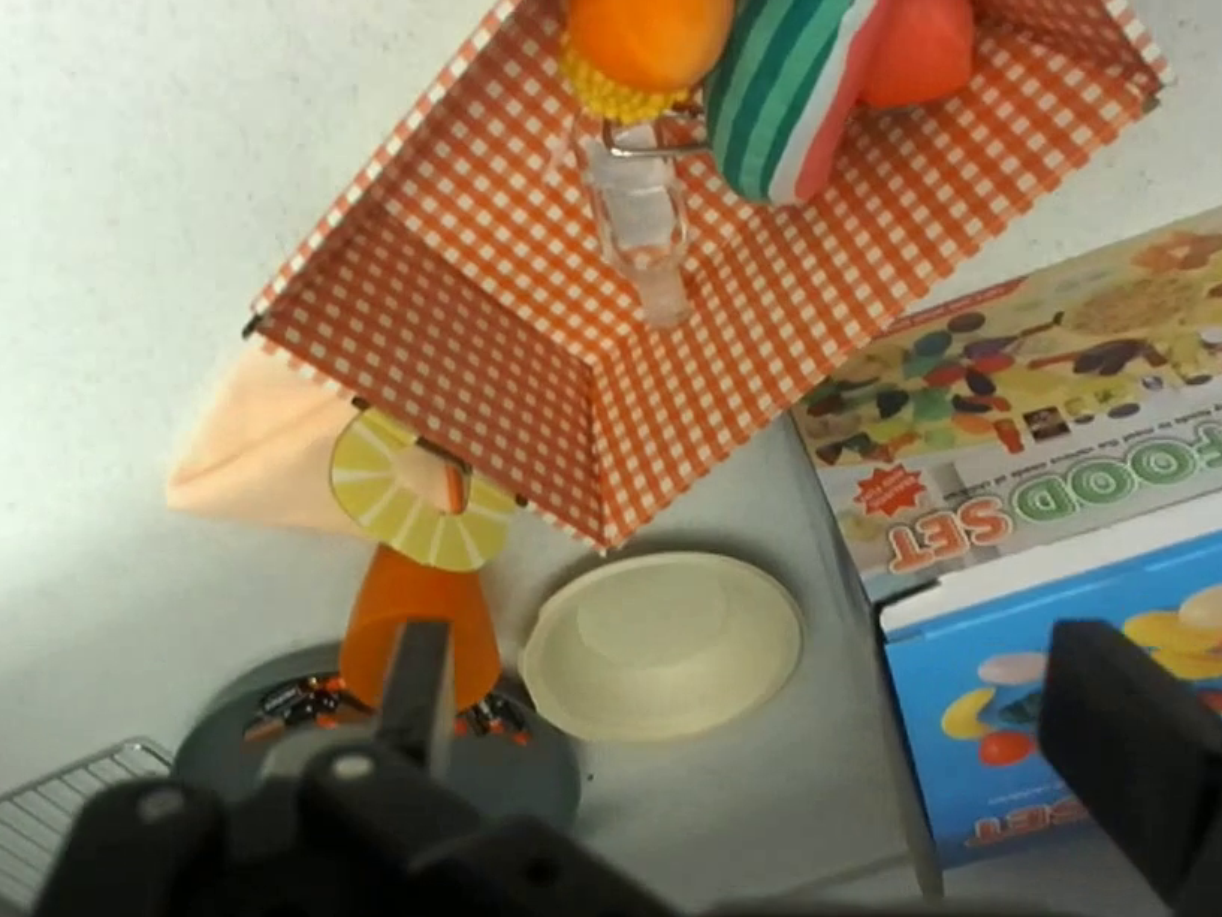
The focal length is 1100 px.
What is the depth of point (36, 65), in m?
0.421
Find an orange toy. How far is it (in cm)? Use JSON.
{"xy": [649, 23], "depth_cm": 35.5}
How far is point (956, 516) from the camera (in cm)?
42.0
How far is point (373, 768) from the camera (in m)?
0.115
